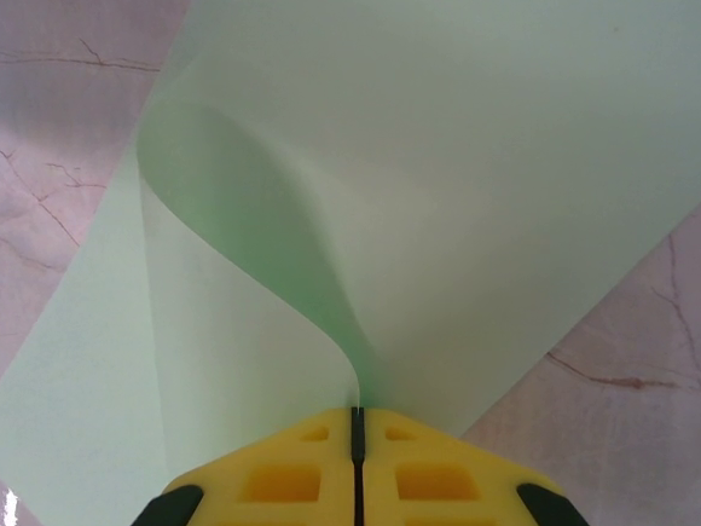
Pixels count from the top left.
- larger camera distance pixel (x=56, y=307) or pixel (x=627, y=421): pixel (x=56, y=307)
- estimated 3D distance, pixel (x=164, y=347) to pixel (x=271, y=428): 3.3 centimetres
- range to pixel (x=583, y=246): 8.0 centimetres
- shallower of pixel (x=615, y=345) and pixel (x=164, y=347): pixel (x=615, y=345)
